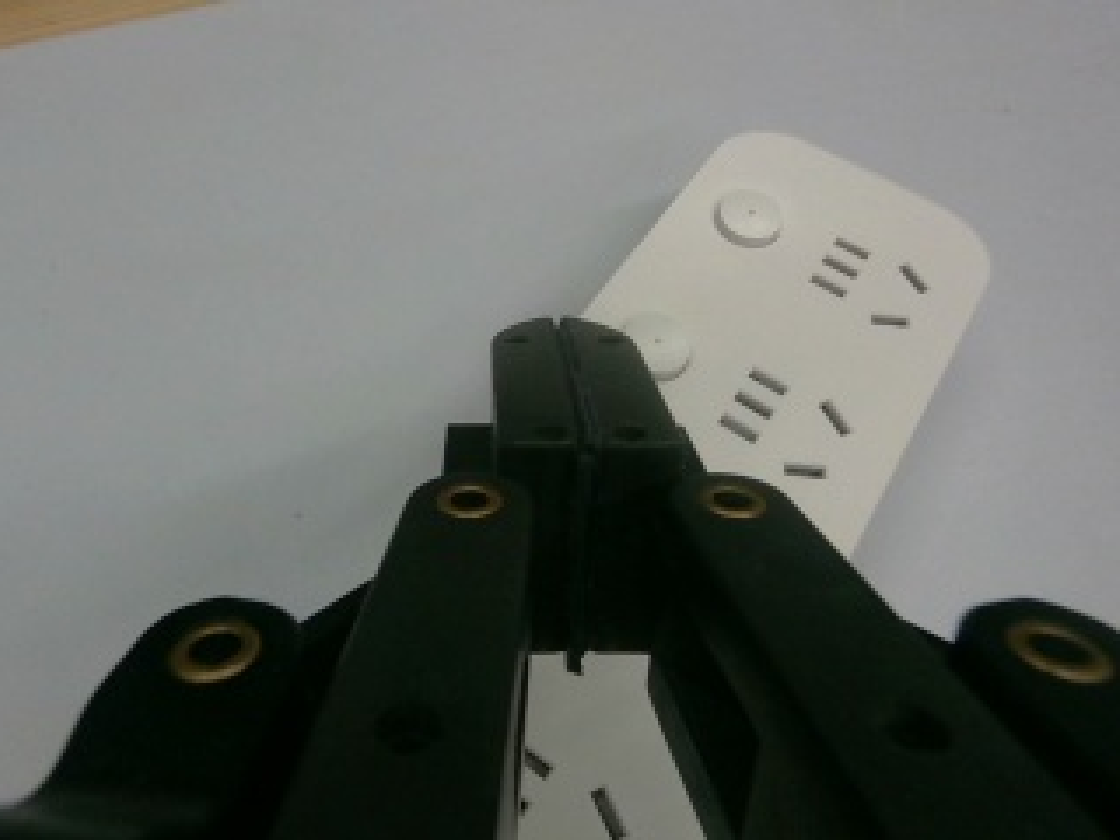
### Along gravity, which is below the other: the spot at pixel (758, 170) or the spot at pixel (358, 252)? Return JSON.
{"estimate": "spot at pixel (358, 252)"}

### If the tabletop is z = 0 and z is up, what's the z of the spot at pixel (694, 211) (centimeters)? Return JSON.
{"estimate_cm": 3.1}

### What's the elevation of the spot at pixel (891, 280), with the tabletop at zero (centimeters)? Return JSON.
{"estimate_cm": 3.2}

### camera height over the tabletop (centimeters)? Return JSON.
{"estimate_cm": 16.1}

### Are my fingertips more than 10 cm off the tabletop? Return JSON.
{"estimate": false}

